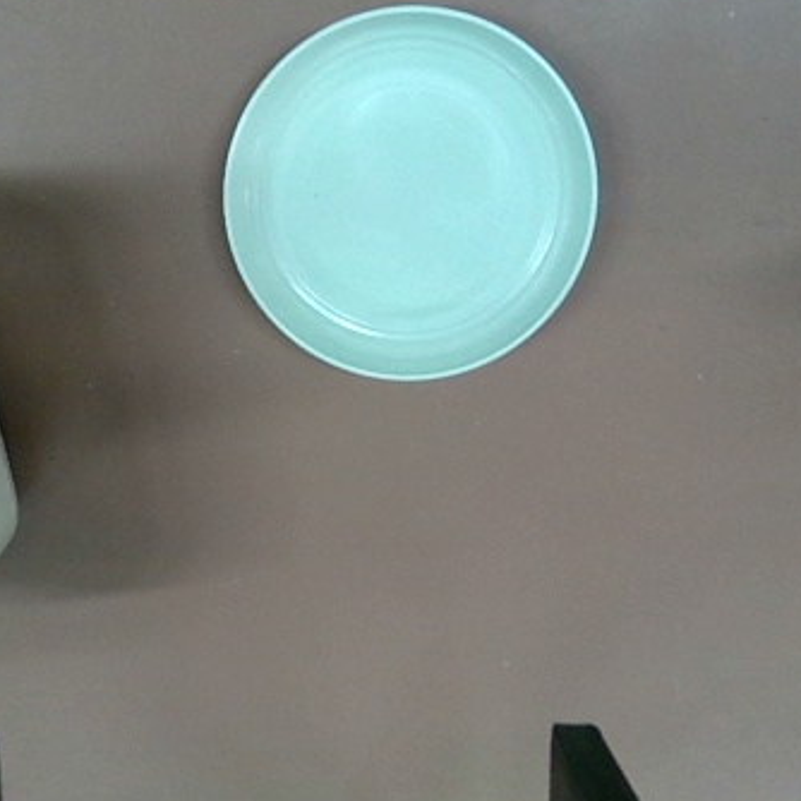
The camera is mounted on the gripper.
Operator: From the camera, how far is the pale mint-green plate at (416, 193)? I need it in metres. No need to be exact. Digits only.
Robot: 0.51
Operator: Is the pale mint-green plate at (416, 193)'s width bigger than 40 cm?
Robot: No.
